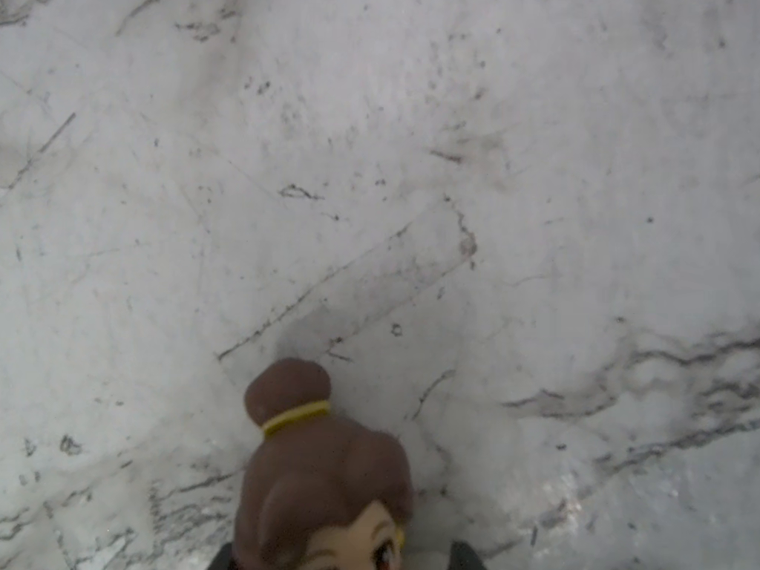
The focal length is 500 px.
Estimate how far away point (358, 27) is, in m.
0.103
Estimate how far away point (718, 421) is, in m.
0.102
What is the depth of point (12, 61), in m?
0.108
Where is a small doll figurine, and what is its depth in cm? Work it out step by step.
Location: (329, 494)
Edges: (237, 564), (402, 548)
Apparent span = √((402 - 237)² + (564 - 548)²) = 166 px
Actual span ≈ 2.8 cm
Depth = focal length · actual span / apparent span = 500 · 2.8 / 166 = 8.4 cm
